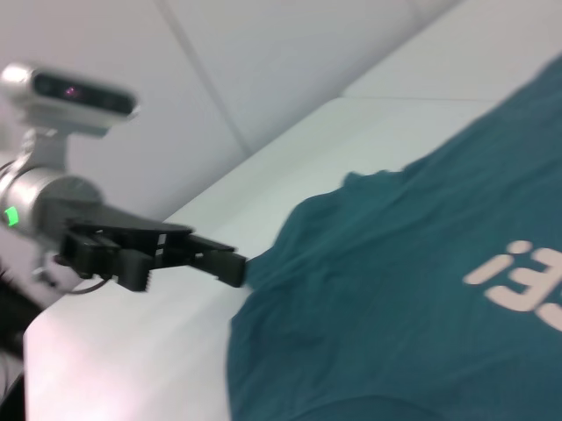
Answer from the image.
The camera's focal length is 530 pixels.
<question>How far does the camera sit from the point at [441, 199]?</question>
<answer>about 48.6 centimetres</answer>
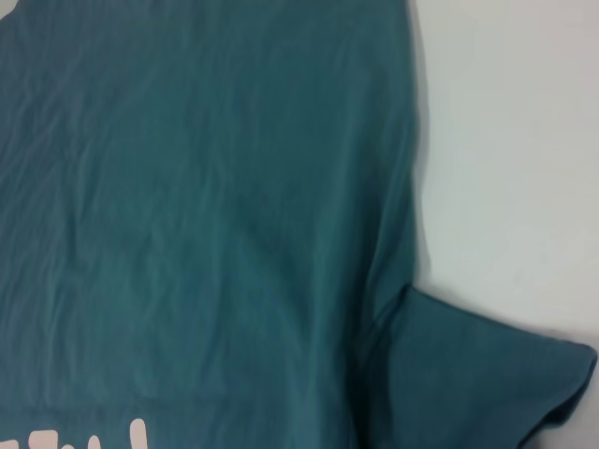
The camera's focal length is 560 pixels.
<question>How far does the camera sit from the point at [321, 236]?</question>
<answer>about 27.8 centimetres</answer>
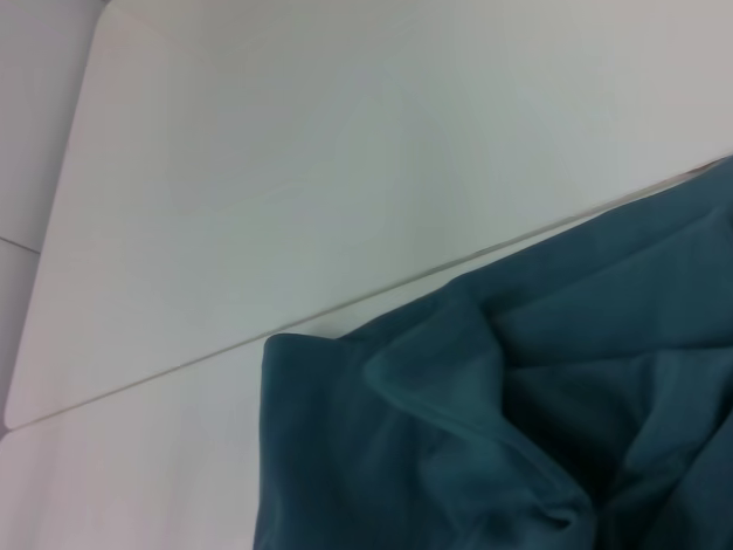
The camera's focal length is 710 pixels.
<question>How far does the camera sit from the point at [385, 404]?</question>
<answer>about 34.9 centimetres</answer>
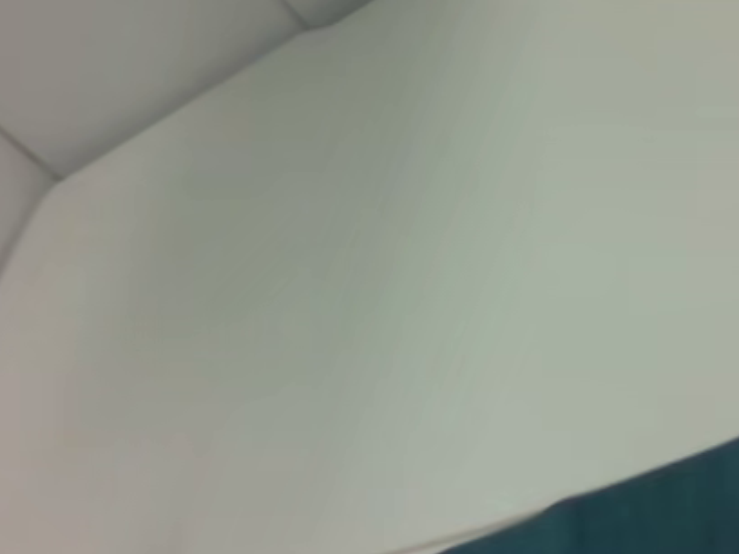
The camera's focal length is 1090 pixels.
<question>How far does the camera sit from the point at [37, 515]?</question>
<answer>about 79.0 centimetres</answer>
